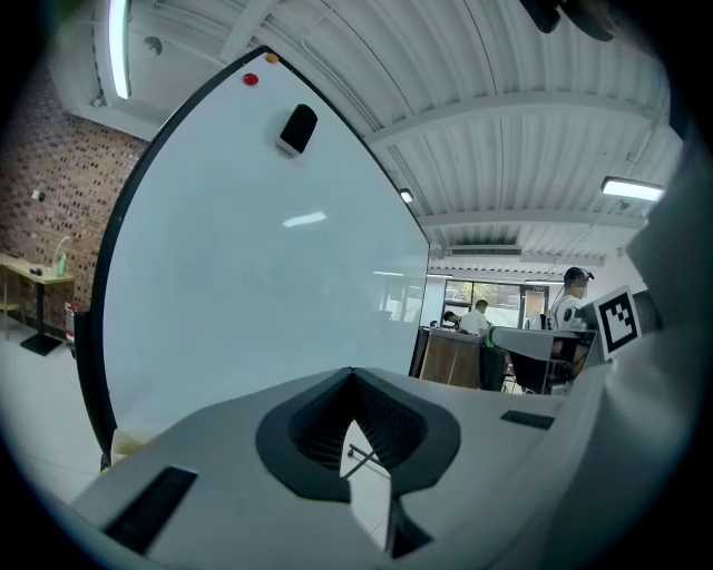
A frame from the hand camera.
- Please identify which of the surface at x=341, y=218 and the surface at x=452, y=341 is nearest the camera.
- the surface at x=341, y=218
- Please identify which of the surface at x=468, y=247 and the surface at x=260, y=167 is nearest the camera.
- the surface at x=260, y=167
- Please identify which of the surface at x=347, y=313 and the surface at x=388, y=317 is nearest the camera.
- the surface at x=347, y=313
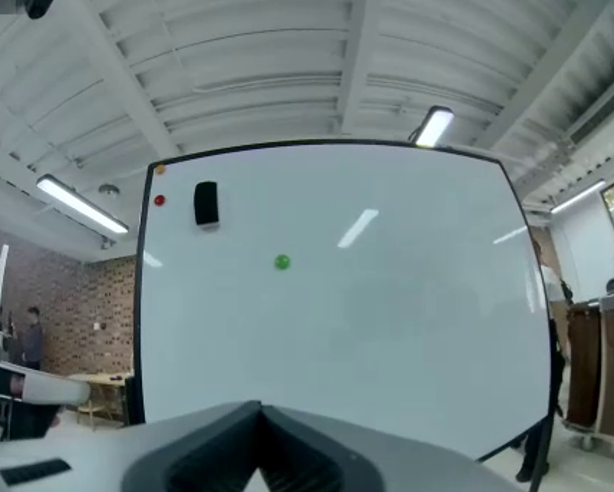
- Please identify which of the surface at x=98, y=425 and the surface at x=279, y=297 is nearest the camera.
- the surface at x=279, y=297
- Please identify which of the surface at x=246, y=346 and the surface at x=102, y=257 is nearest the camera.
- the surface at x=246, y=346
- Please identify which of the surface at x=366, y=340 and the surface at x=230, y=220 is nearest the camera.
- the surface at x=366, y=340
